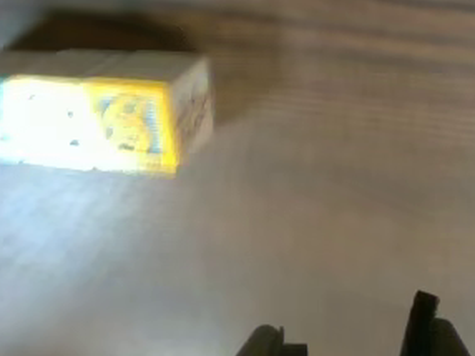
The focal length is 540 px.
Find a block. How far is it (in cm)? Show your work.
Location: (77, 108)
Endpoints: (74, 168), (76, 50)
Size in pixels = sqrt((76 - 74)**2 + (168 - 50)**2) = 118 px
Physical size ~ 4.4 cm
Distance from the camera = focal length * physical size / size in pixels = 540 * 4.4 / 118 = 20.1 cm
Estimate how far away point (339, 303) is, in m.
0.235
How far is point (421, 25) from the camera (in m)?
0.172
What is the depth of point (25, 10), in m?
0.207
